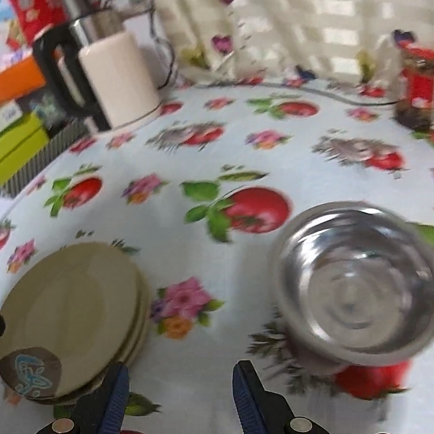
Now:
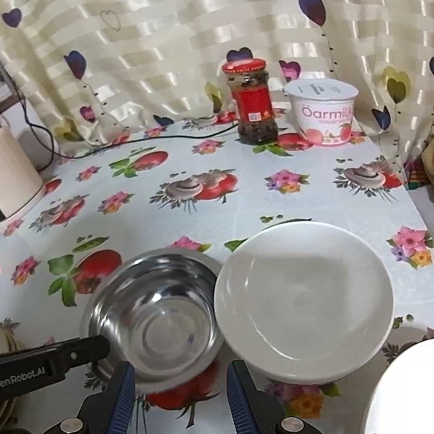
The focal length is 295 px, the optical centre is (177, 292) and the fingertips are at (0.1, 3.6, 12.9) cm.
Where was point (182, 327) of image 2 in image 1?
[373, 298]
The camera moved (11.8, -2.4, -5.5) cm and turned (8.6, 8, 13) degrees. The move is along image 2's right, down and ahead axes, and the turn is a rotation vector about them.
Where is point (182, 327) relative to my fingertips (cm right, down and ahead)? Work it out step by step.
In image 1: (373, 298)
Lens distortion: too large to triangulate
Depth by eye ≈ 24.6 cm
Right of the camera = (x - centre x) * depth / focal length = (182 - 177) * 24.6 / 295 = 0.4 cm
Down from the camera = (y - centre y) * depth / focal length = (327 - 292) * 24.6 / 295 = 2.9 cm
From the fingertips = (right, down, depth) - fingertips = (0.4, 2.9, 24.6) - (0.1, 3.6, 12.9) = (0.3, -0.7, 11.7) cm
Between the fingers? no
